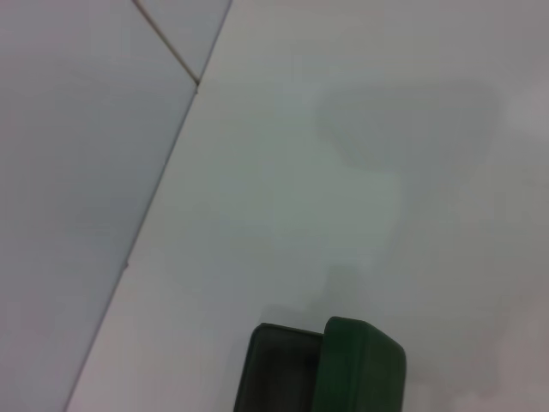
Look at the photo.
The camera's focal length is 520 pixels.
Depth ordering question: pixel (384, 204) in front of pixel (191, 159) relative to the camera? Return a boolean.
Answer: True
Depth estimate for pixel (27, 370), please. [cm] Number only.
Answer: 26.6
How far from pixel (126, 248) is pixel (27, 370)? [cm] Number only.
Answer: 8.4
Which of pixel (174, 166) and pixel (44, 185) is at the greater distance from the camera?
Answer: pixel (174, 166)
